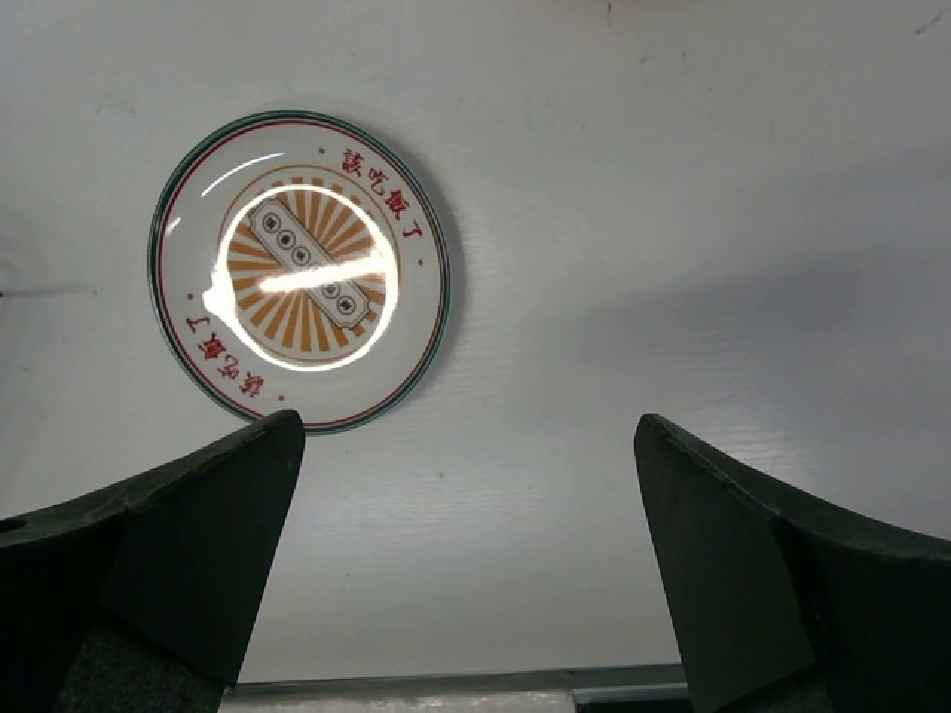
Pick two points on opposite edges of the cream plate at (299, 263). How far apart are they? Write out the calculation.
Physical size ≈ 17.8 cm
Edge pixels: (151, 238), (447, 301)
Size in the image = √((447 - 151)² + (301 - 238)²) = 303 px
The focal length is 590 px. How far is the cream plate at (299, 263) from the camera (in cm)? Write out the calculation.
Depth = focal length · physical size / size in the image = 590 · 17.8 / 303 = 34.7 cm
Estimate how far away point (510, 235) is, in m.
0.317
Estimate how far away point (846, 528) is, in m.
0.077
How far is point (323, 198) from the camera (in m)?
0.327
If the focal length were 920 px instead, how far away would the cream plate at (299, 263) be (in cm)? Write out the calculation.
Depth = focal length · physical size / size in the image = 920 · 17.8 / 303 = 54.0 cm
